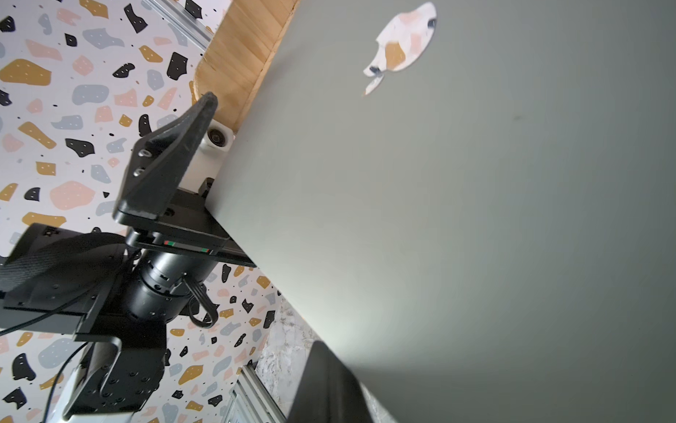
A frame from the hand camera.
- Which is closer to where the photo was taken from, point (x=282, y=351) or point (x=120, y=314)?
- Point (x=120, y=314)
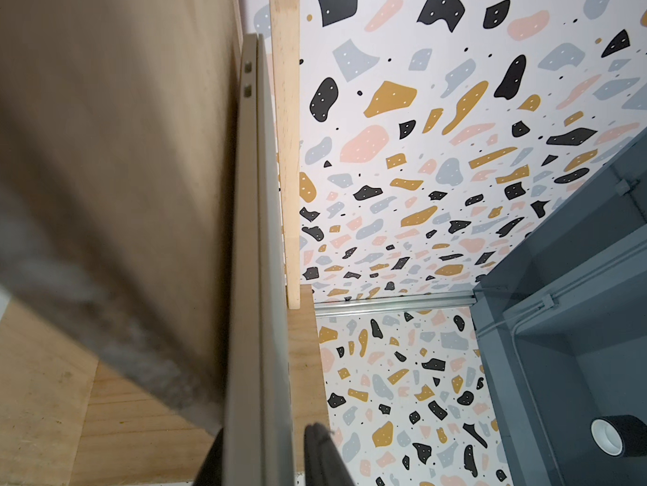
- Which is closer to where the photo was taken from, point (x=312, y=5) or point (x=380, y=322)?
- Point (x=312, y=5)
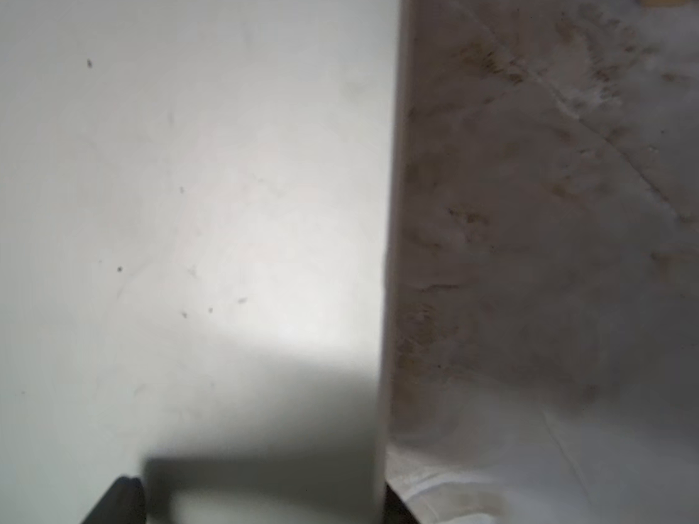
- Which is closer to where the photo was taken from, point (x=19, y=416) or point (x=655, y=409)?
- Point (x=19, y=416)
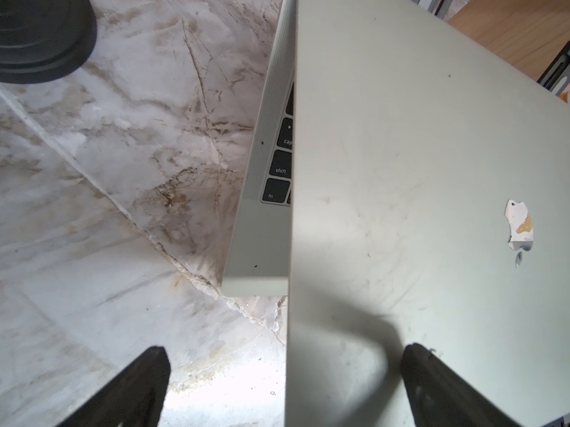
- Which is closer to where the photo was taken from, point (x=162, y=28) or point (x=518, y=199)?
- Point (x=518, y=199)
